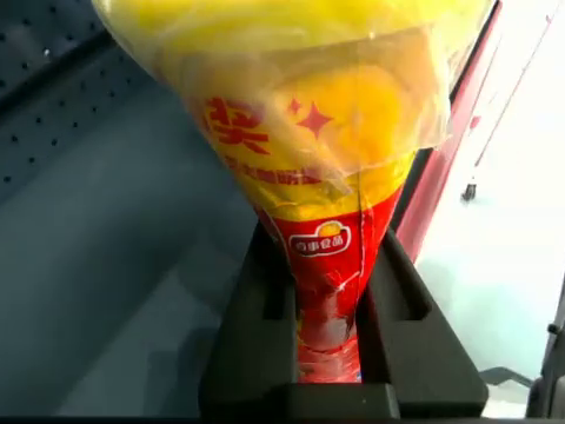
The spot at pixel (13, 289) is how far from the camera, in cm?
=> approx. 28.0 cm
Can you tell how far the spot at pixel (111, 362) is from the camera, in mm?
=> approx. 242 mm
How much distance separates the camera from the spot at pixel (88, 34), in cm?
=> approx. 34.8 cm
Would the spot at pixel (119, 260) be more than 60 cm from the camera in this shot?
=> no
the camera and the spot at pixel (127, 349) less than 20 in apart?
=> yes
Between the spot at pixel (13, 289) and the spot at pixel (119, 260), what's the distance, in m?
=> approx. 0.075 m
